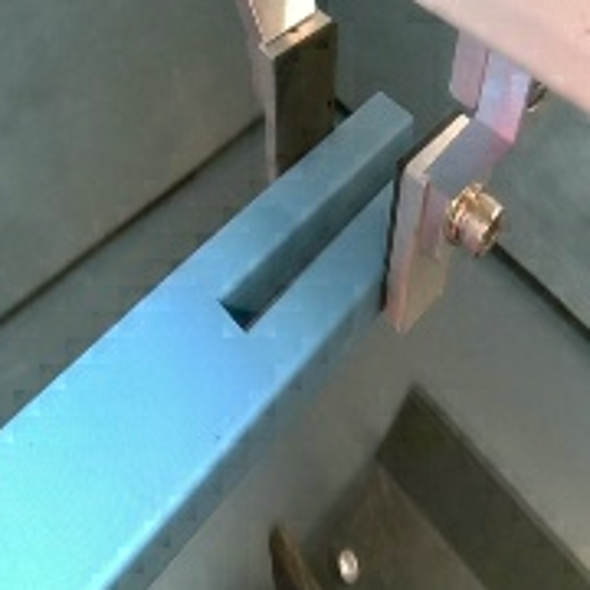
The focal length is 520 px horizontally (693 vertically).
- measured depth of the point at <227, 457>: 11.0 cm.
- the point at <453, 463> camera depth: 26.0 cm.
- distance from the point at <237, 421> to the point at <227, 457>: 0.6 cm.
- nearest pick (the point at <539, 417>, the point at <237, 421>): The point at <237, 421>.
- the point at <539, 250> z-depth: 33.7 cm.
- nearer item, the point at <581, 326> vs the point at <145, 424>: The point at <145, 424>.
